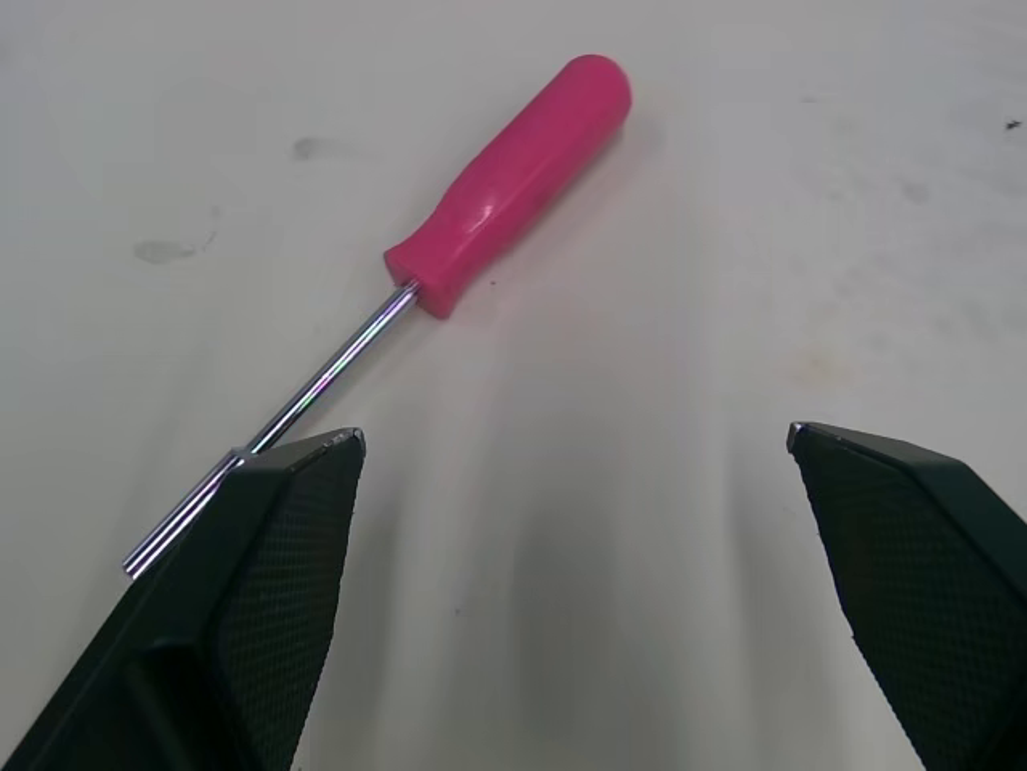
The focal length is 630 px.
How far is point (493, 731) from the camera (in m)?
0.118
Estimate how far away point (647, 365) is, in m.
0.153
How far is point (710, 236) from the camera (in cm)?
17.0
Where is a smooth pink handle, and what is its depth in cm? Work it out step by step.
Position in the image: (501, 193)
Opposite edges: (483, 151), (544, 208)
Span in the image = √((544 - 483)² + (208 - 151)²) = 83 px
True span ≈ 2.2 cm
Depth = focal length × true span / span in the image = 630 × 2.2 / 83 = 16.7 cm
